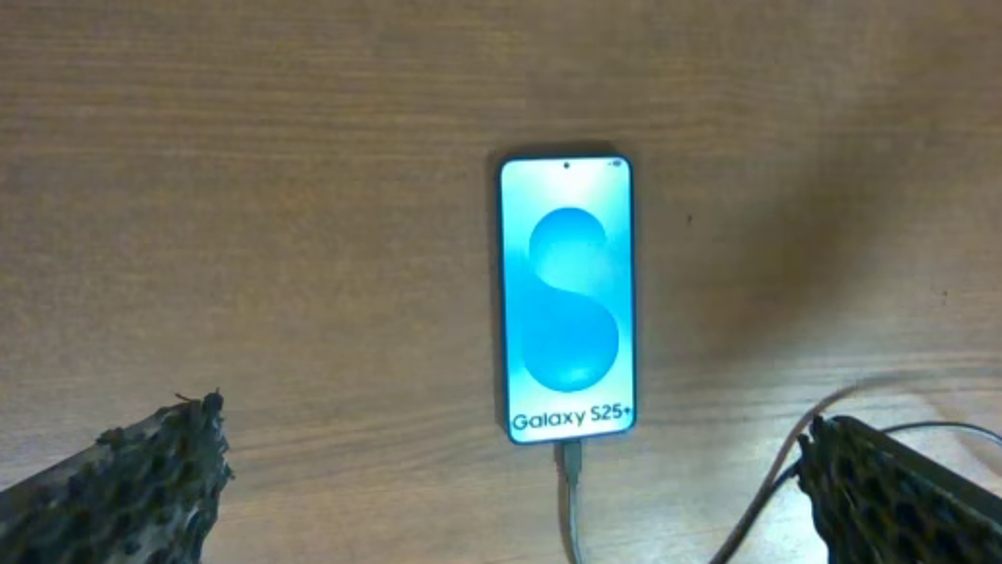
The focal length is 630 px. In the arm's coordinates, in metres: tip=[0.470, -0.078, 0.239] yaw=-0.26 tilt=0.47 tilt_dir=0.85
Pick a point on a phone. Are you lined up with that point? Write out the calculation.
Phone: at (567, 298)
Going straight down, the gripper lands at: (421, 265)
Error right in the image ≈ 0.078 m
Error up in the image ≈ -0.018 m
Image right, in the arm's axes = (cos(yaw), sin(yaw)) = (cos(-0.26), sin(-0.26)) = (0.966, -0.257)
Image up, in the arm's axes = (-sin(yaw), cos(yaw)) = (0.257, 0.966)
Move = error right × image right + error up × image up = 0.078 × (0.966, -0.257) + (-0.018) × (0.257, 0.966) = (0.071, -0.037) m
Goal = tip + move = (0.470, -0.078) + (0.071, -0.037) = (0.541, -0.115) m
Length of the move = √(0.071² + (-0.037)²) = 0.080 m
Lined up (within 0.02 m)? 0.080 ≥ 0.02, so no
